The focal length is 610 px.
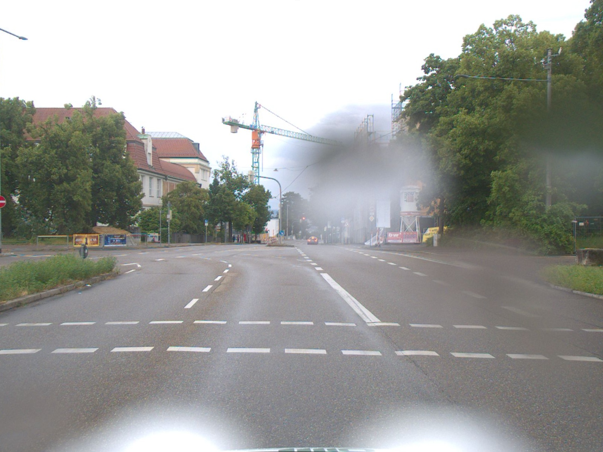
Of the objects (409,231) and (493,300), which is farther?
(409,231)

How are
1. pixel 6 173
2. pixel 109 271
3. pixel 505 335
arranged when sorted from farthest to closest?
pixel 6 173
pixel 109 271
pixel 505 335

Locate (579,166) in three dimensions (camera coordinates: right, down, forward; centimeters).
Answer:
(1838, -376, 4038)

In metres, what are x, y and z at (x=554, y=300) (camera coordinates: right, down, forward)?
(5.78, 1.62, 13.96)

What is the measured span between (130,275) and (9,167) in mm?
42071

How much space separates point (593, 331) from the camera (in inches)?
379

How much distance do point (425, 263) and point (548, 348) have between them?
732 inches

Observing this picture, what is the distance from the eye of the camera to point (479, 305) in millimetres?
12684

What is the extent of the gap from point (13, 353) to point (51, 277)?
749 centimetres

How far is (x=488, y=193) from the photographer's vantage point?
40595 mm

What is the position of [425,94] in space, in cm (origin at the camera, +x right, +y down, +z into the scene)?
(931, -938, 4569)

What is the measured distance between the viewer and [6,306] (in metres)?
11.2

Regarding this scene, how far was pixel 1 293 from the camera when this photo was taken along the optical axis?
11804mm

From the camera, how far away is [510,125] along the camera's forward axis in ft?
121

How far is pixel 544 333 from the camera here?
9249mm

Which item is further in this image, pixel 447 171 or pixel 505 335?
pixel 447 171

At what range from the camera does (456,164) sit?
38322 mm

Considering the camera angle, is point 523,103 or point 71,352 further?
point 523,103

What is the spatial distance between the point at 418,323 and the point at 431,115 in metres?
39.5

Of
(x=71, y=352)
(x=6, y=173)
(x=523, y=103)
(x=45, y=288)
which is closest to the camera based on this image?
(x=71, y=352)

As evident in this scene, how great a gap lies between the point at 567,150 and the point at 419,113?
11500 mm

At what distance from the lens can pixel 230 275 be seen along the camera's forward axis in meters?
18.9

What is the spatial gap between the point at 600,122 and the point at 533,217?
47.0 feet
